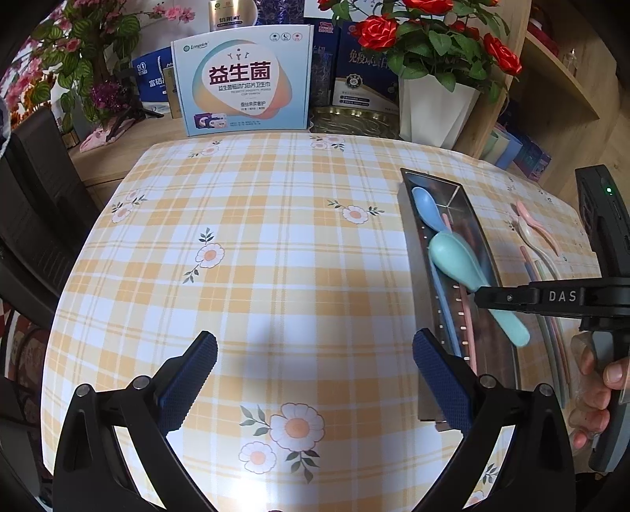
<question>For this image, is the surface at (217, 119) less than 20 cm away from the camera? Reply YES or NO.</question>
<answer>NO</answer>
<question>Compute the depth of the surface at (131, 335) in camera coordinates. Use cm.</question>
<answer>17.1</answer>
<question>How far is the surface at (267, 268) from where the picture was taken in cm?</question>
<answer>22.6</answer>
